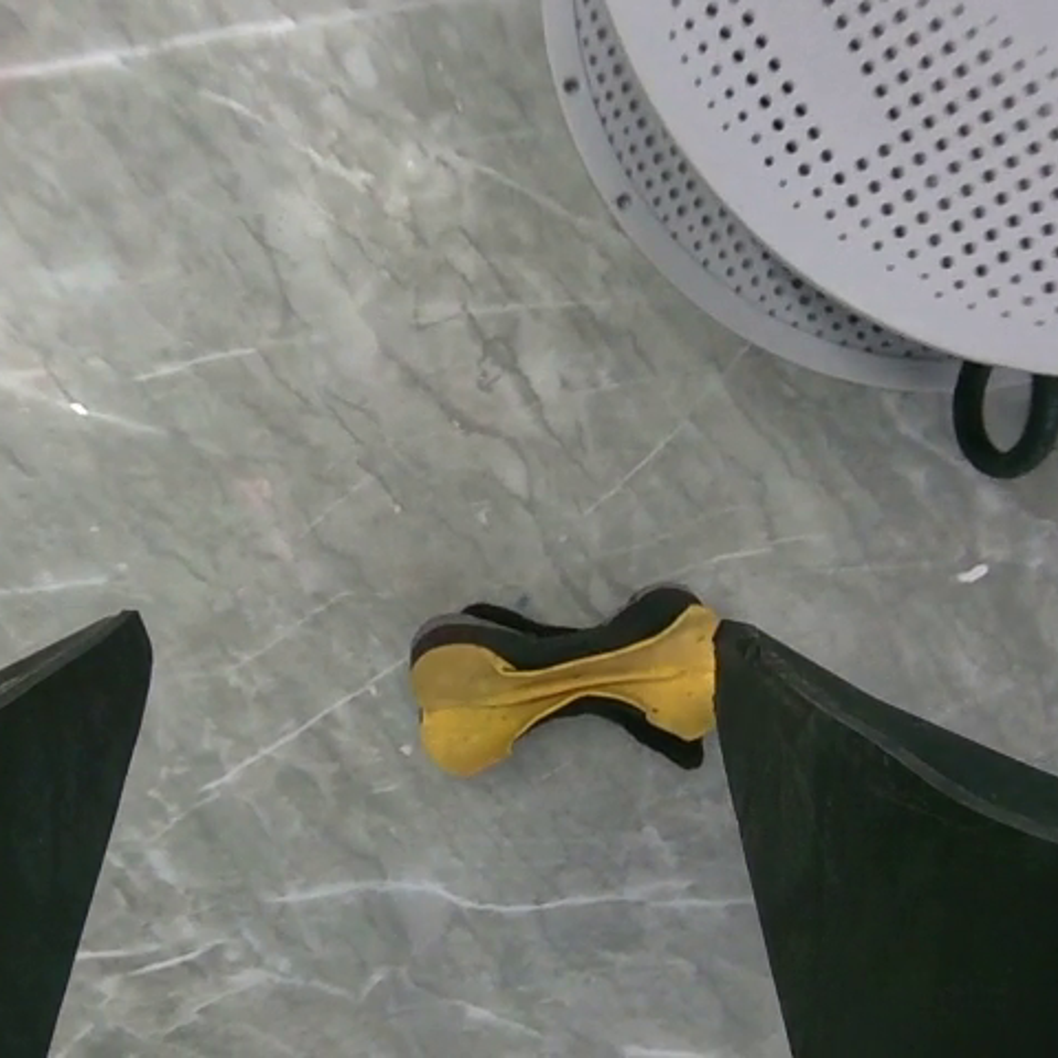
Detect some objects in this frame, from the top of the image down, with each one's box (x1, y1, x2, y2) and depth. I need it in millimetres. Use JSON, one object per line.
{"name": "white perforated basket", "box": [544, 0, 957, 388], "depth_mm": 231}
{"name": "yellow and black clip", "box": [410, 586, 721, 776], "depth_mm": 220}

